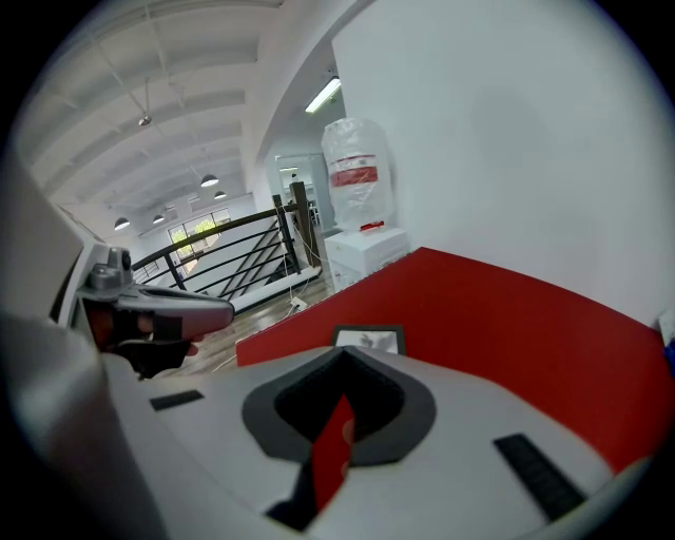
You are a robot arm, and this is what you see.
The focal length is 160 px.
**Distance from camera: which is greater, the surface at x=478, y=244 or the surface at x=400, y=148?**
The surface at x=400, y=148.

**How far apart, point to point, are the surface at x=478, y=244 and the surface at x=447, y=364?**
Approx. 48.8 centimetres.

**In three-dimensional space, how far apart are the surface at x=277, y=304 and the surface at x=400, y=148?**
Approx. 193.0 centimetres.

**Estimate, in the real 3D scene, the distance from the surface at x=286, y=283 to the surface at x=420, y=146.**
Approx. 208.8 centimetres.

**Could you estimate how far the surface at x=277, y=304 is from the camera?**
Approx. 187.6 centimetres.

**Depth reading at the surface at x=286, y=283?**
Approx. 215.2 centimetres.

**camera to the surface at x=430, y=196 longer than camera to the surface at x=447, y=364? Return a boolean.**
True

